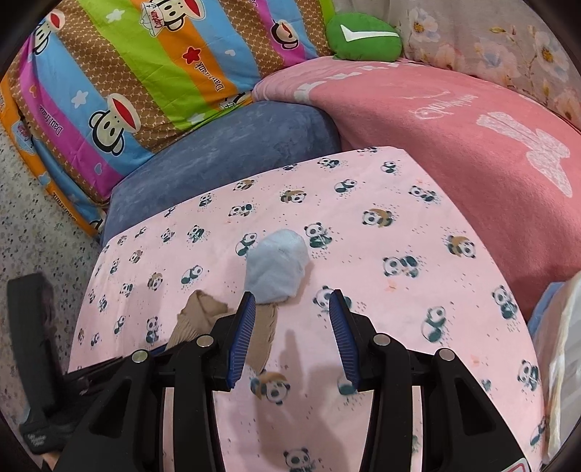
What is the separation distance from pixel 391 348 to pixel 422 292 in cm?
12.9

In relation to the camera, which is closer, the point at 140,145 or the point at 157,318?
the point at 157,318

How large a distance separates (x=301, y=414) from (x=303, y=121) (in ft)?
2.00

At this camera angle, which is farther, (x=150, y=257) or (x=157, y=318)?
(x=150, y=257)

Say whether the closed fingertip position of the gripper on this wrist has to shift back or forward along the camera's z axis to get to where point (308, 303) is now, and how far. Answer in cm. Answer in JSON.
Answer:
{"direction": "forward", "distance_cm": 7.0}

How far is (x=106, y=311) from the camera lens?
265 millimetres

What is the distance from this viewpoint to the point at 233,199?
33.0cm

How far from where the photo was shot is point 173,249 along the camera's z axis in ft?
0.98

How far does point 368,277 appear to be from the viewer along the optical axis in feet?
0.65

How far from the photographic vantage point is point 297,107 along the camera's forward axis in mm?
564

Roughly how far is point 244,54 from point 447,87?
0.69 metres

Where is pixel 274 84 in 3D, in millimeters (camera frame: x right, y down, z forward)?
(-64, -579, 666)

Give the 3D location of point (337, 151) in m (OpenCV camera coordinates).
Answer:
(0.134, -0.274, 0.619)

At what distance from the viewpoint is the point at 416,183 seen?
25.8cm

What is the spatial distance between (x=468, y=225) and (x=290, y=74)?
0.80 metres

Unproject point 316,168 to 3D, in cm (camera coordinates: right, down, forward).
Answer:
(3.8, -11.5, 32.8)

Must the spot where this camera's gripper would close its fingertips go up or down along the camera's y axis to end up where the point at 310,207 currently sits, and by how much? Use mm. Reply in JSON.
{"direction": "up", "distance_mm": 82}

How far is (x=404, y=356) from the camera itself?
0.219 ft

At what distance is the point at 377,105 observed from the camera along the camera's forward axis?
0.36 metres

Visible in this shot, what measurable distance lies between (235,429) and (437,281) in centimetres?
22.2

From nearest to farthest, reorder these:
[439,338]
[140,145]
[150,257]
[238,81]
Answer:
[439,338], [150,257], [140,145], [238,81]

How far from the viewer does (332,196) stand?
27.6 cm

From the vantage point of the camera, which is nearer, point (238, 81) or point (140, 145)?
point (140, 145)

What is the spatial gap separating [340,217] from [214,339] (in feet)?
0.68

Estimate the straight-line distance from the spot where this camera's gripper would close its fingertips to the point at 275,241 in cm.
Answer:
7.0

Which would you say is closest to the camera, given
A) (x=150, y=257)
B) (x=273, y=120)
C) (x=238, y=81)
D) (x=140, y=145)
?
(x=150, y=257)

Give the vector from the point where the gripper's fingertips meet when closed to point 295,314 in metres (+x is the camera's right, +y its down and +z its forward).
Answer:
(0.002, 0.026, 0.066)
